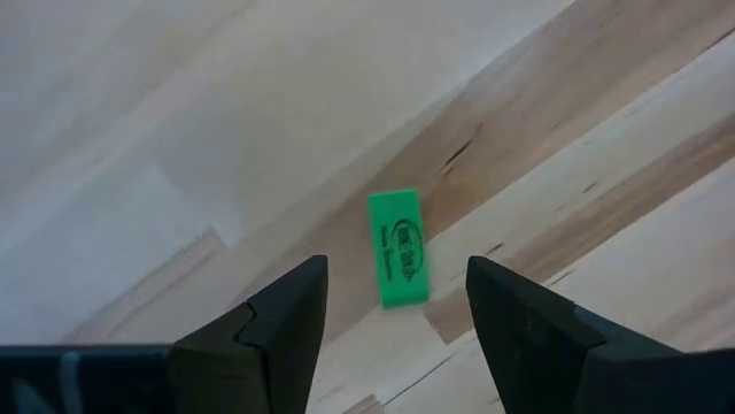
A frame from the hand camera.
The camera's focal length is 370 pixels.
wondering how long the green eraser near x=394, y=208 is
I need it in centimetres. 4.6 cm.
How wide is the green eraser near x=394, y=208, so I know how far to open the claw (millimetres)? Around 19 mm across.
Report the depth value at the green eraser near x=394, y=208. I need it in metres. Somewhere near 0.141 m.
